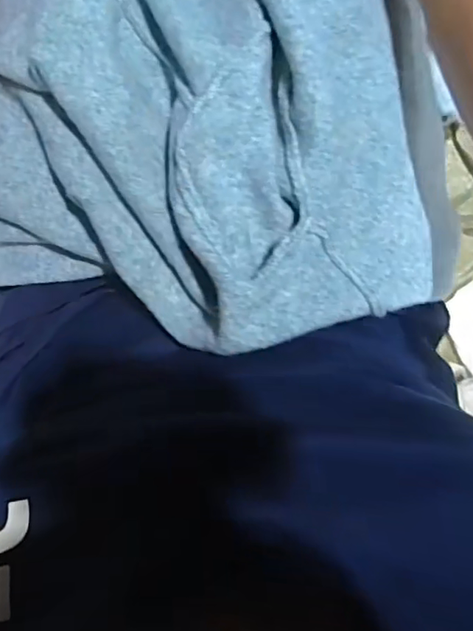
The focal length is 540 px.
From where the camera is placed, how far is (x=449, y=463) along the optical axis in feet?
0.73

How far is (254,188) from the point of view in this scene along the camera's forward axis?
31.5 cm

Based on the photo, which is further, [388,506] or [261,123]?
[261,123]

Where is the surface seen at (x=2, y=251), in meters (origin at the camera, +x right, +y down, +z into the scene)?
(-0.187, -0.052, 0.400)

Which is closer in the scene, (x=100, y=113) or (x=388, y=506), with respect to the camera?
(x=388, y=506)

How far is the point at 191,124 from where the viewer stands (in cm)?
30.8

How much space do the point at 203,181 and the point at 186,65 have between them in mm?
80

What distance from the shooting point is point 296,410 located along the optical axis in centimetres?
24.7

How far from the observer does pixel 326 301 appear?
1.061ft

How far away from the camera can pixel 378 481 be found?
219 mm

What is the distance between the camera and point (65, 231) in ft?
1.16

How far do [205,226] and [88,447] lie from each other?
0.451 ft

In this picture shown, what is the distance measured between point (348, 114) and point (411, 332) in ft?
0.54

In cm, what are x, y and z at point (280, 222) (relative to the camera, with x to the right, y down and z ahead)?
(2.2, -5.7, 32.4)

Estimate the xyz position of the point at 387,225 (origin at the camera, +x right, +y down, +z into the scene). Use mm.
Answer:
(93, -62, 372)

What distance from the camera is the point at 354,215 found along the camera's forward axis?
0.35 m

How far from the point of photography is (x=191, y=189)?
0.993ft

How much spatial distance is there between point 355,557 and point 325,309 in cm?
14.3

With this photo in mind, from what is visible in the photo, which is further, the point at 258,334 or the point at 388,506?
the point at 258,334

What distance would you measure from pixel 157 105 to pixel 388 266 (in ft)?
0.60

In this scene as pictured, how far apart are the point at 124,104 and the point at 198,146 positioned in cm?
6.2
